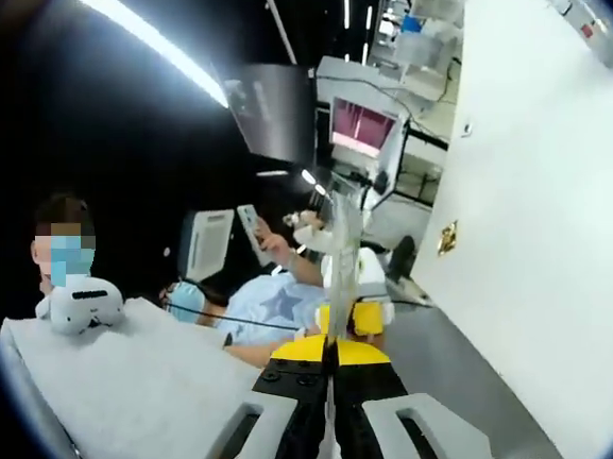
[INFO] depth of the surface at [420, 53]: 172 cm
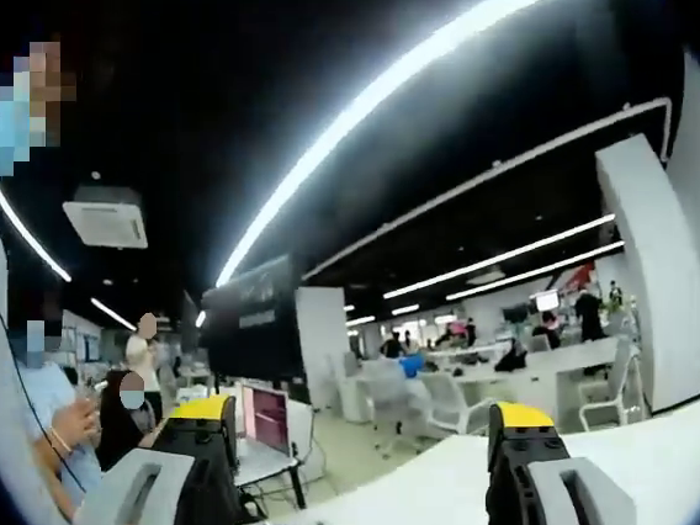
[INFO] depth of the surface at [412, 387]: 254 cm
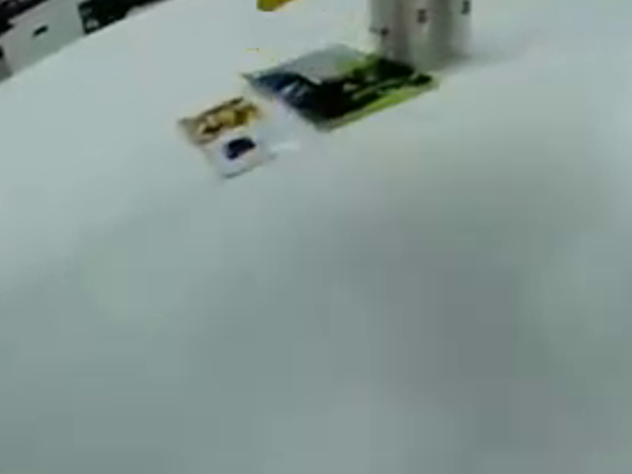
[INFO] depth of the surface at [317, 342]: 21 cm
